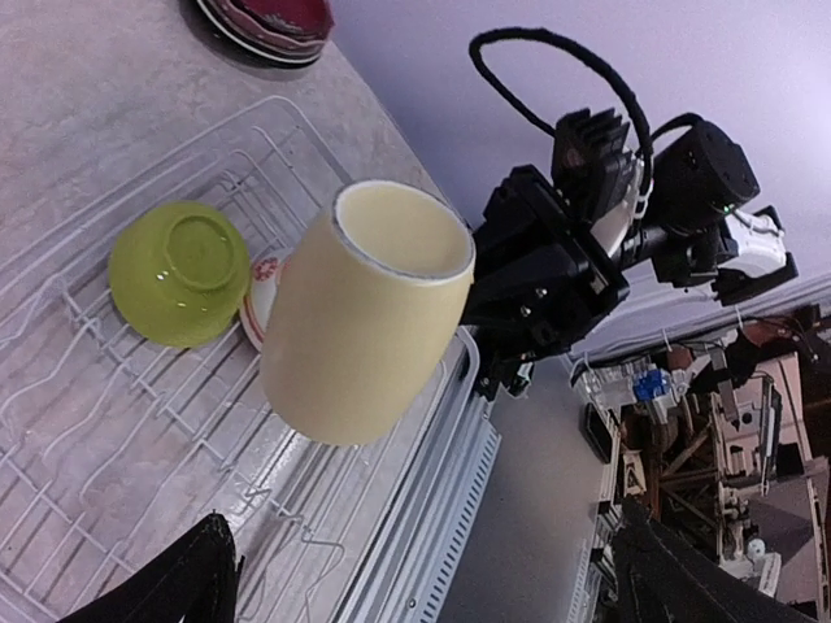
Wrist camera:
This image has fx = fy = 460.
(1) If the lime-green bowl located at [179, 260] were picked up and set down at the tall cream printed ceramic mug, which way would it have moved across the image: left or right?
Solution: Right.
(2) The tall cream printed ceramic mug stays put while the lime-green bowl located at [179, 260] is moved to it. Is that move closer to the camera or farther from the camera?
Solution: Closer.
